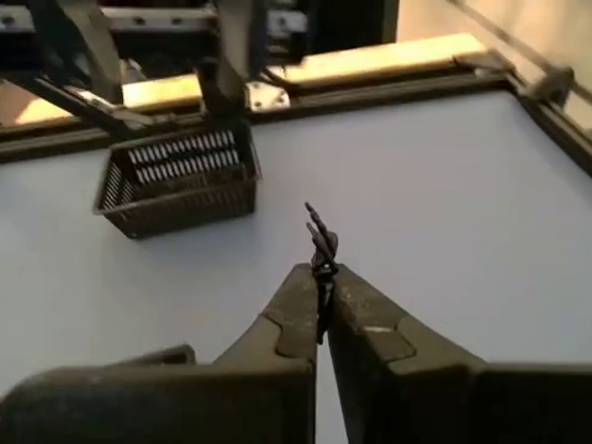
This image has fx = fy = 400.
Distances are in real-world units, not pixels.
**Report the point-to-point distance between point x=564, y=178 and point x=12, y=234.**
56.9 centimeters

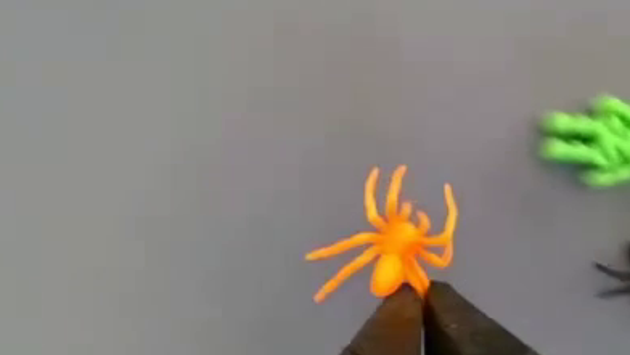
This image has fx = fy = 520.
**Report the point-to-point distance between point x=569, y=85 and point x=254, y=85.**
7.7 centimeters

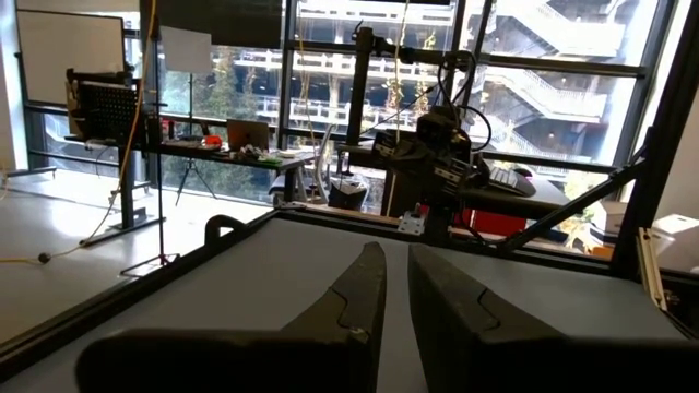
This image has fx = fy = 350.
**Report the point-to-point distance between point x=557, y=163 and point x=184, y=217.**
330.7 centimeters

